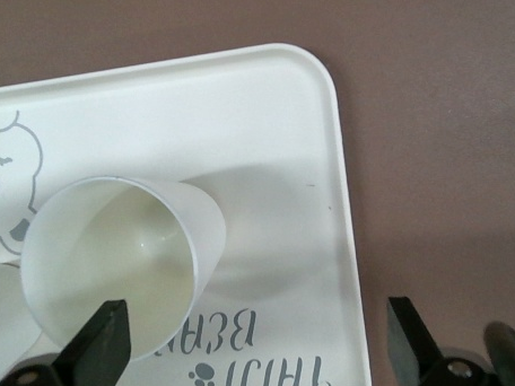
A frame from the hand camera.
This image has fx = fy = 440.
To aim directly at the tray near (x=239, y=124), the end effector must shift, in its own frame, up.
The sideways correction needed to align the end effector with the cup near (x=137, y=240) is 7 cm left.
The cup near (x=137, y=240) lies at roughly 25 cm from the camera.
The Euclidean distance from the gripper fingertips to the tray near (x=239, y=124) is 11 cm.
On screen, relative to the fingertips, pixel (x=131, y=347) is lower.
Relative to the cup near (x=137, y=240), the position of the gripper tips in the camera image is lower.
